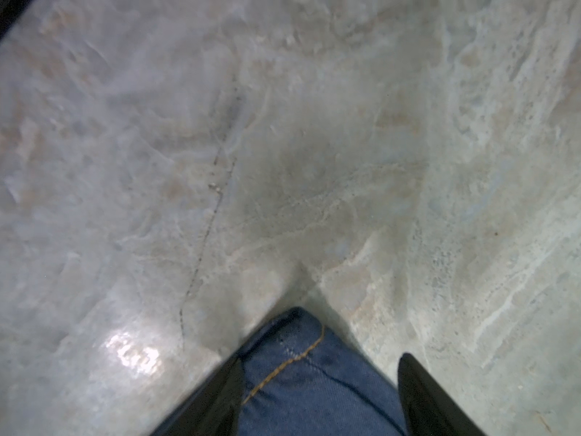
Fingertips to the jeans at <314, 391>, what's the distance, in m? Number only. 0.022
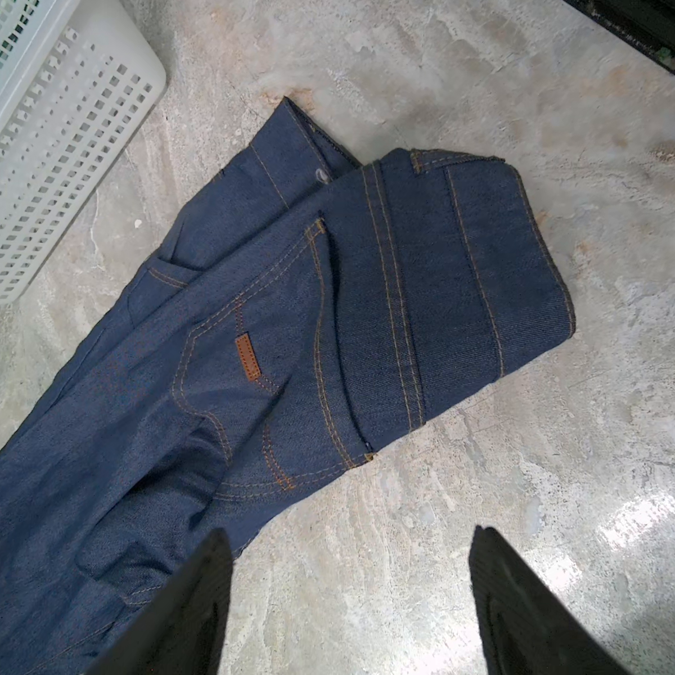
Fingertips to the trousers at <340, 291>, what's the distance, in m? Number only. 0.173
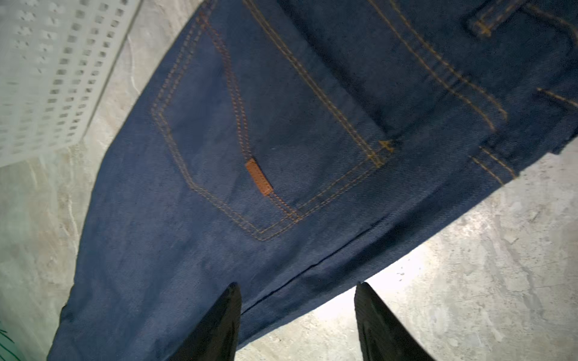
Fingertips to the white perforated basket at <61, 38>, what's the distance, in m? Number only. 0.236
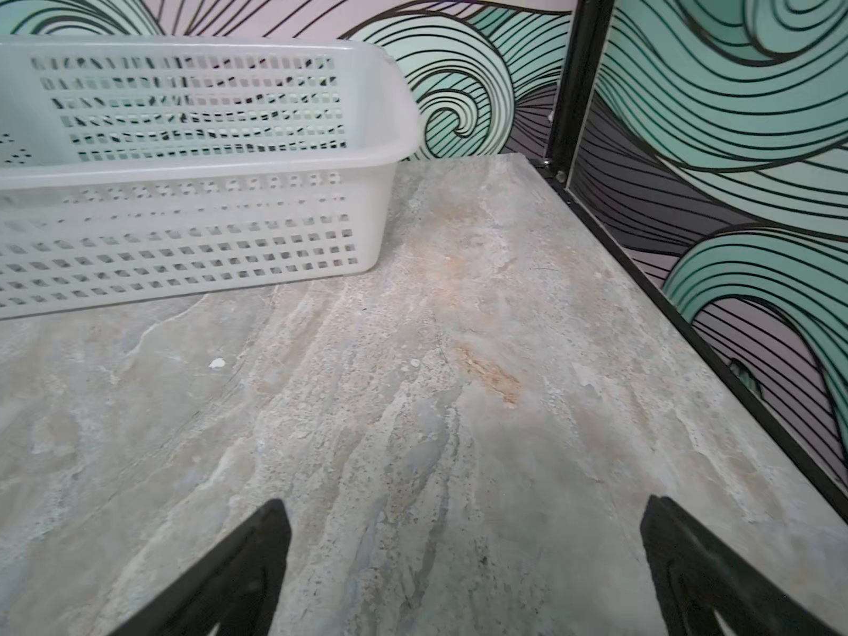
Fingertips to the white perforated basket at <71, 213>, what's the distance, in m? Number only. 0.235
